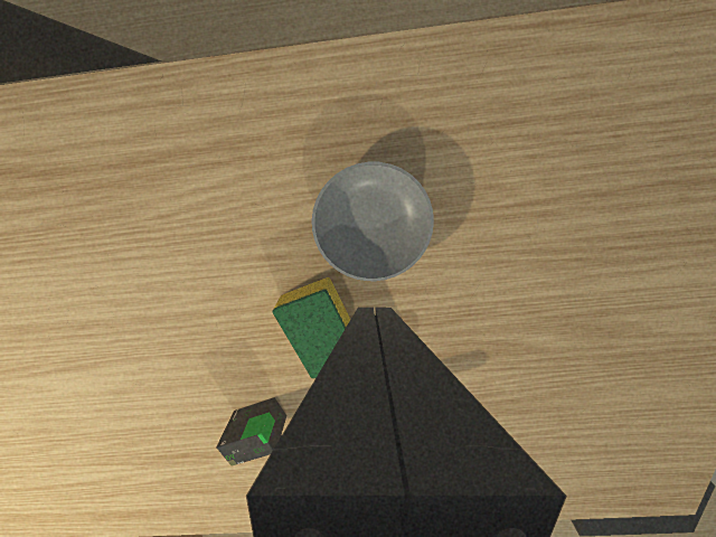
The segment joining the bowl at <373, 220> and the sponge at <312, 322> has a length of 5 inches.
The segment joining point <465, 375> and point <65, 239> has a length of 19 inches.
The segment joining the box at <252, 432> and point <11, 207> has a length of 14 inches.
The segment joining point <310, 365> and point <15, 529> has a length of 27 inches.
The segment joining point <713, 510> and point <310, 79> has a length of 101 inches.
The distance from the camera to the sponge at <312, 322> comes out to 13 inches.
Measured from the camera, the closer of the box at <252, 432> and the bowl at <373, 220> is the bowl.
